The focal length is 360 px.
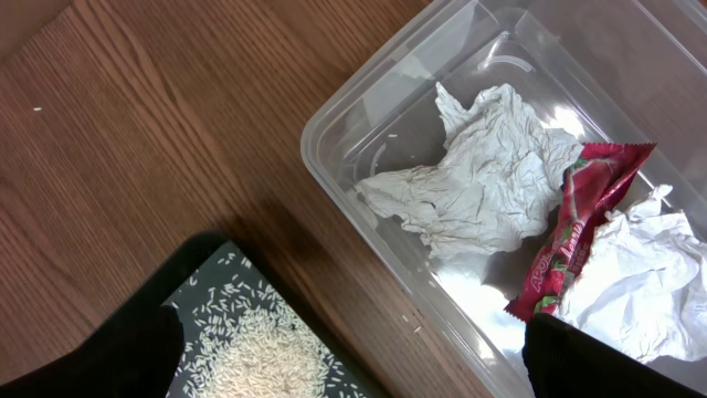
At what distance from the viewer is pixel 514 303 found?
0.23 m

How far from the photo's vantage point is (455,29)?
0.680 feet

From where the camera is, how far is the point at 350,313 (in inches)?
11.02

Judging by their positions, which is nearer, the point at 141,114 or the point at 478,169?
the point at 478,169

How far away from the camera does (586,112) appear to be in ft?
0.88

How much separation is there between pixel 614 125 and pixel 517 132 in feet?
0.27

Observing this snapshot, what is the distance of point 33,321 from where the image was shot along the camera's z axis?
0.29m

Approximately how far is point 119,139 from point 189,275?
0.13 meters

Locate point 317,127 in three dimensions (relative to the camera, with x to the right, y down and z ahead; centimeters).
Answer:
(-1.9, -3.6, 17.8)

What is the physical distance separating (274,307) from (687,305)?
0.29 metres

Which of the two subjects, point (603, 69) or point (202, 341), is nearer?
point (603, 69)

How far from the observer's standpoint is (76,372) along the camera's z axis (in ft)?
0.20

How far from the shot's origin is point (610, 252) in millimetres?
221

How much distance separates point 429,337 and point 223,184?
20.3 cm

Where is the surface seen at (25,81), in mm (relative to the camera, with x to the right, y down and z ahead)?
(-282, -102, 304)

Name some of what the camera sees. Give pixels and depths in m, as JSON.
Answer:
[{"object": "table", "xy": [167, 133], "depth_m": 0.295}, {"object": "red wrapper", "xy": [574, 222], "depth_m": 0.222}]

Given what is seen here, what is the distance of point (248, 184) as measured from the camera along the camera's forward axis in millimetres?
290

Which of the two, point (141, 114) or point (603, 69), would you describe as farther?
point (141, 114)
